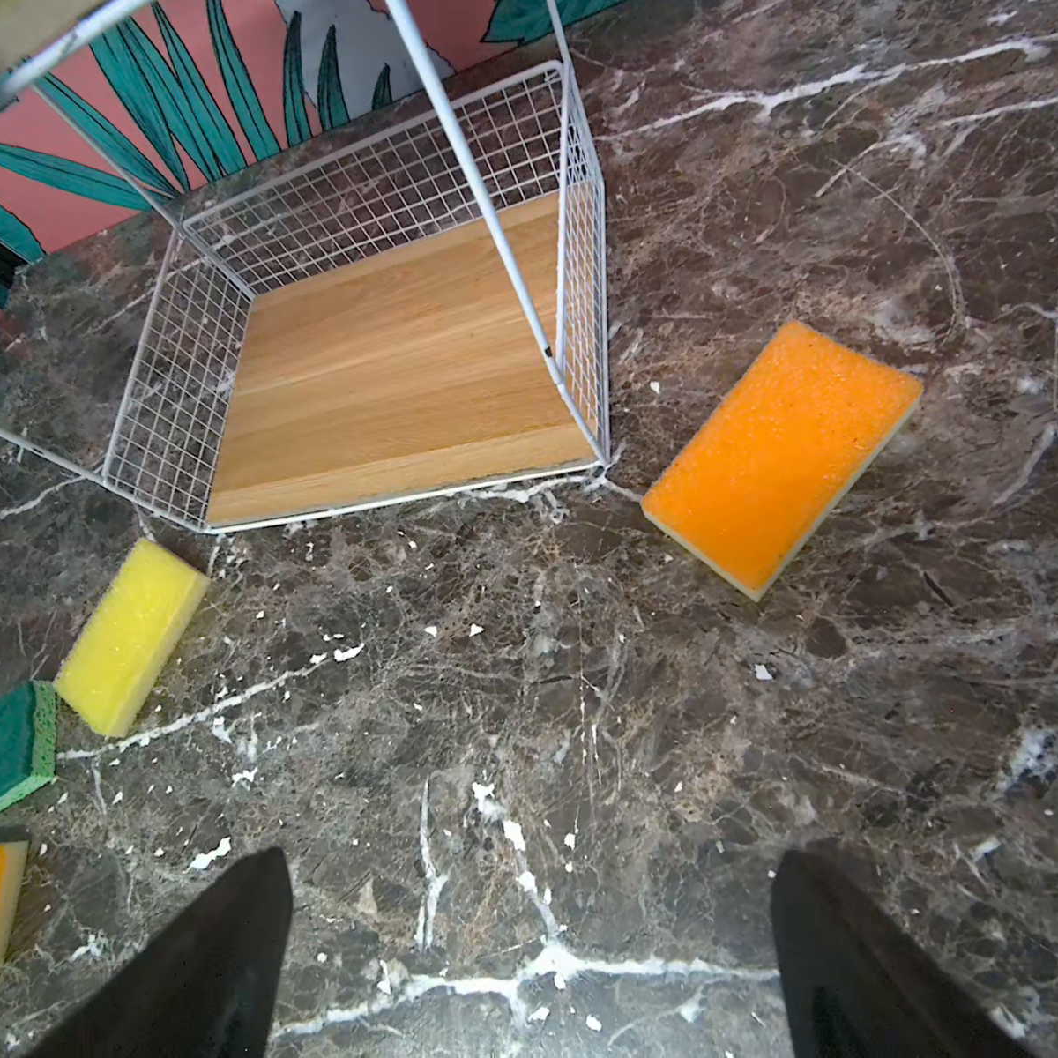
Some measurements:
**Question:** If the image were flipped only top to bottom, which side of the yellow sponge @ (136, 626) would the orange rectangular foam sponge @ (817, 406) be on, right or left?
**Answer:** right

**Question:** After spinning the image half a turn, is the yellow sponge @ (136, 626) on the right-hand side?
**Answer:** yes

